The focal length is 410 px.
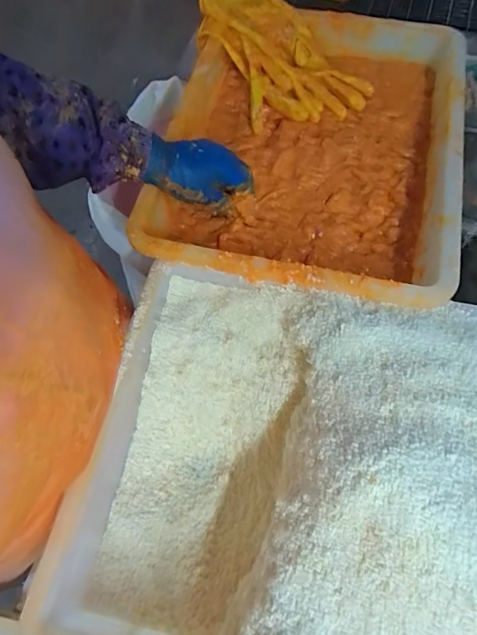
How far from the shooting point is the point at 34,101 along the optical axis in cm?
42.6

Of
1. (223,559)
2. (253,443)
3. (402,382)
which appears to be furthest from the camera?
(253,443)

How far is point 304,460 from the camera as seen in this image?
41.1 cm

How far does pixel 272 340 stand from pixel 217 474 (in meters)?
0.179

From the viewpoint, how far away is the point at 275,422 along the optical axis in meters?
0.491

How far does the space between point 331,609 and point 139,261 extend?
60.8cm

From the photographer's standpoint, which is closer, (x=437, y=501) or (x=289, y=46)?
(x=437, y=501)

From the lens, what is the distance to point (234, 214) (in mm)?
567

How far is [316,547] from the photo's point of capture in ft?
1.171

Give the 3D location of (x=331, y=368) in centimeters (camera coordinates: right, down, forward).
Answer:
(9.6, 5.3, 43.2)

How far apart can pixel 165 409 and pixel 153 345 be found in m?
0.080

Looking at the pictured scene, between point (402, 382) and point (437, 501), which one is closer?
point (437, 501)

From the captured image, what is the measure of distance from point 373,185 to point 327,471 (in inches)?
17.00

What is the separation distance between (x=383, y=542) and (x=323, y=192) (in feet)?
1.559

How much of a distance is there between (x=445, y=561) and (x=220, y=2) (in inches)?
35.23

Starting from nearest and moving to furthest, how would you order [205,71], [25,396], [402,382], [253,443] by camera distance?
[25,396]
[402,382]
[253,443]
[205,71]

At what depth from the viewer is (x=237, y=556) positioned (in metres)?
0.447

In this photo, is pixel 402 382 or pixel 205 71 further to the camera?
pixel 205 71

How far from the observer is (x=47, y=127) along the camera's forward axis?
1.449ft

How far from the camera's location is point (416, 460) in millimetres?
358

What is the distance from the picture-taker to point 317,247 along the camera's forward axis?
1.940ft

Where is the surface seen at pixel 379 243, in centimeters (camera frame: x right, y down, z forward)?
(19.7, -10.3, 58.9)

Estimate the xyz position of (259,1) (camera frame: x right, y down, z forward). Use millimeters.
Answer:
(39, -587, 791)
